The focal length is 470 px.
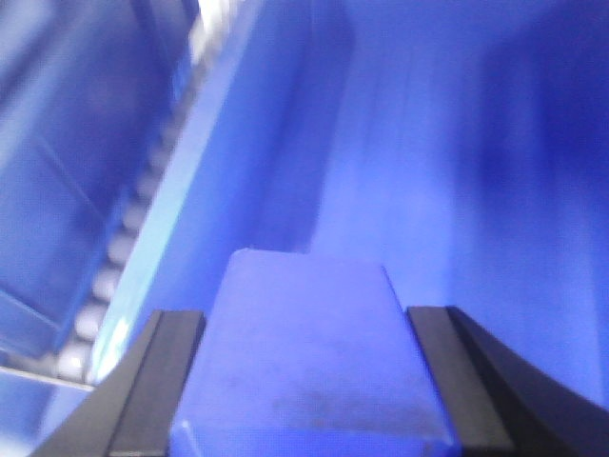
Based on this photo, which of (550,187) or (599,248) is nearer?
(599,248)

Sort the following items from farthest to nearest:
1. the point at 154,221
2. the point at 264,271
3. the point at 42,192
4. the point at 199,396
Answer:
the point at 42,192 > the point at 154,221 > the point at 264,271 > the point at 199,396

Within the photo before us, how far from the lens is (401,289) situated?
0.416 meters

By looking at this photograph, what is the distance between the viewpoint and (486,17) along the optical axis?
524 mm

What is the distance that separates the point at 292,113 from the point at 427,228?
188 mm

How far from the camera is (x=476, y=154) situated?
1.590 feet

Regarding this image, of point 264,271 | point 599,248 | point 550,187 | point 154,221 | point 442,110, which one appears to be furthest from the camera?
point 442,110

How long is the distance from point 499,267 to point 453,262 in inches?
1.57

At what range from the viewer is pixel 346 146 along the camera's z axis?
49.0cm

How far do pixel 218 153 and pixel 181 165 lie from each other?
38mm

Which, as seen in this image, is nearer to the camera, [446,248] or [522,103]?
[446,248]

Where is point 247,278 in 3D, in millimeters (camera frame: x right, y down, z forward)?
(-13, 15, 105)

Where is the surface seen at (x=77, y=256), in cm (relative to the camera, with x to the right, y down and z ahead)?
(-19.8, 3.9, 41.2)

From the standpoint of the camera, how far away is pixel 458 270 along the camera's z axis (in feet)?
1.392

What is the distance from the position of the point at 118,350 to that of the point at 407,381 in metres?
0.191

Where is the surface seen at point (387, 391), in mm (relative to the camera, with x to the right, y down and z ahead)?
(14, 29, 77)

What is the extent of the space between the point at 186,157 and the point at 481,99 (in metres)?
0.366

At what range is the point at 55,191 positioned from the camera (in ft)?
1.190

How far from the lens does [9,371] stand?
0.375m

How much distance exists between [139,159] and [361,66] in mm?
268

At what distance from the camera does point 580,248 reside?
0.430 meters

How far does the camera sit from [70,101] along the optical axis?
35.8 centimetres

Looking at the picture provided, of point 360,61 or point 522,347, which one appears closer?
point 522,347
